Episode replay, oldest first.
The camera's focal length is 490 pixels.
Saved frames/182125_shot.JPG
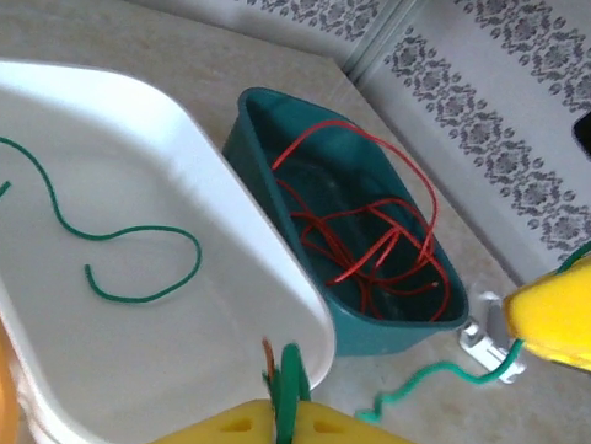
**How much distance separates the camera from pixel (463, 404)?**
39.3 cm

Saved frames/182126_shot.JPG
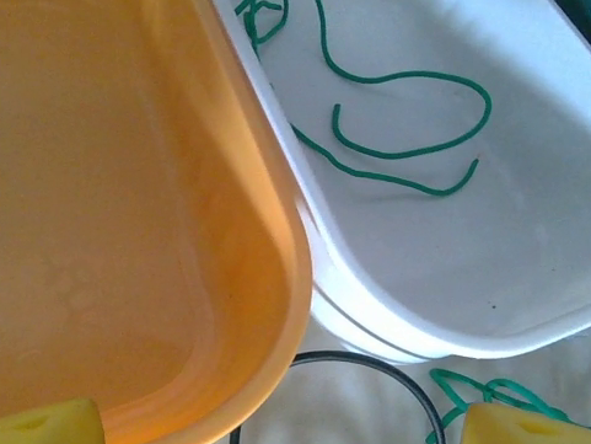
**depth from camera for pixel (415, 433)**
18.2 cm

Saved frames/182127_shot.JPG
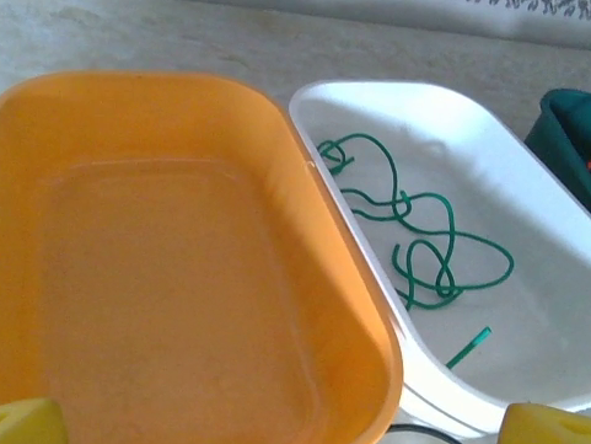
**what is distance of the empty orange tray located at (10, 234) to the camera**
22.3 cm

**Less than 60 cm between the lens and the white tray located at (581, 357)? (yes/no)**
yes

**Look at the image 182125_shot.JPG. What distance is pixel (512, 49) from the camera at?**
68.1 cm

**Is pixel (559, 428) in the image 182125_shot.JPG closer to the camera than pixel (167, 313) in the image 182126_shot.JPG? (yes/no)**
no

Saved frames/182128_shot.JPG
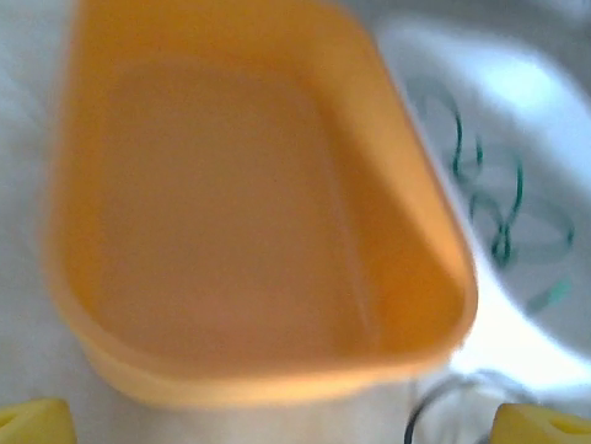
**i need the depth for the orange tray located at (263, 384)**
14.4 cm

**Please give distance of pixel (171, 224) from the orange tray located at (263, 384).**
11.9 cm

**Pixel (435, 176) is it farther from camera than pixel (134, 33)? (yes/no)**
no

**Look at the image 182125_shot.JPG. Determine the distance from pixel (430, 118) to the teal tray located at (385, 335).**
53.6 cm

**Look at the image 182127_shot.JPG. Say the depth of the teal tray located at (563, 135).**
36.3 cm

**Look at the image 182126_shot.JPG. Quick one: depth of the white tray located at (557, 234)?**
24.0 cm

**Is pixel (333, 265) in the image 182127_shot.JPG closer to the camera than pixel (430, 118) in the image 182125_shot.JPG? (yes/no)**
yes

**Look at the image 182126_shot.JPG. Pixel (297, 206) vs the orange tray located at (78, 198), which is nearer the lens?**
pixel (297, 206)

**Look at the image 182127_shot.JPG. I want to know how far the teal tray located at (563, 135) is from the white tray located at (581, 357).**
16.2 cm

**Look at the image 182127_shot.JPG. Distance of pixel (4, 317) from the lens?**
19.2 cm

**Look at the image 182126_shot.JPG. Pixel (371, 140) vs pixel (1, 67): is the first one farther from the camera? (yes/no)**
yes

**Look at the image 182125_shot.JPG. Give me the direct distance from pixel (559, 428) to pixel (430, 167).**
42.8 cm

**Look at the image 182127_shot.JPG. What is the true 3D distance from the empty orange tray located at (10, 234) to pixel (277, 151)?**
15.3 cm

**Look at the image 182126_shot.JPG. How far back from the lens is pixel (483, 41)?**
26.4 cm

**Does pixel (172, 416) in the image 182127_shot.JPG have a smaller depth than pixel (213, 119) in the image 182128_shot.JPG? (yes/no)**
yes

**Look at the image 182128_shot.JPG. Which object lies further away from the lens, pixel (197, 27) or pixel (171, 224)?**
pixel (197, 27)

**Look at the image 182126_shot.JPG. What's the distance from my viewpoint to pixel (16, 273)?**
16.7 cm

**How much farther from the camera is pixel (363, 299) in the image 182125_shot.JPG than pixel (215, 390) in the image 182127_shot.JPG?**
17.2 cm

